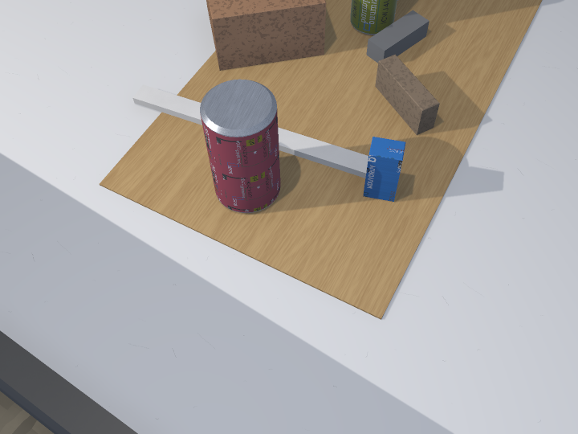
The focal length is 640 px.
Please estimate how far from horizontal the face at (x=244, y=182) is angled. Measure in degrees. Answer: 90
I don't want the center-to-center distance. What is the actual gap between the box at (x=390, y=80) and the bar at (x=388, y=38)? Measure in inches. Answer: 0.9
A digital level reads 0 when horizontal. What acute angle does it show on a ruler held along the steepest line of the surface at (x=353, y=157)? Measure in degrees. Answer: 0
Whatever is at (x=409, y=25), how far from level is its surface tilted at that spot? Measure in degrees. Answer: 0
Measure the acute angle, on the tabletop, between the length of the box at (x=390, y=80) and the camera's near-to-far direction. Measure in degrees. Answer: 27
